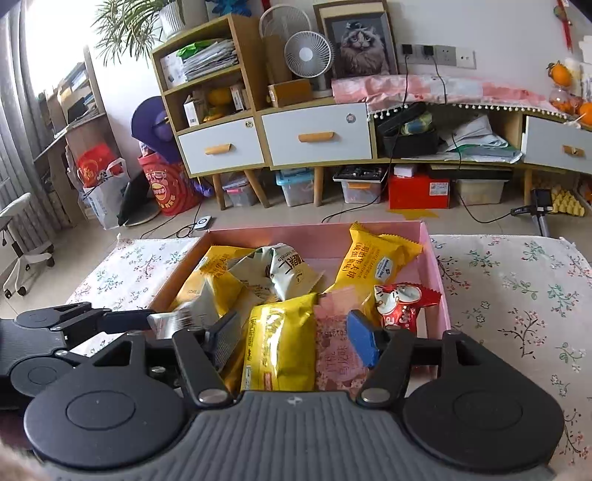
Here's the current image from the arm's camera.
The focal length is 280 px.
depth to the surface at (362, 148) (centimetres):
86
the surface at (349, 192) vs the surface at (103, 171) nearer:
surface at (349, 192)
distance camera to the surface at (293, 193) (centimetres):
109
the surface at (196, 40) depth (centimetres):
78
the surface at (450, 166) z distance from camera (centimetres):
79
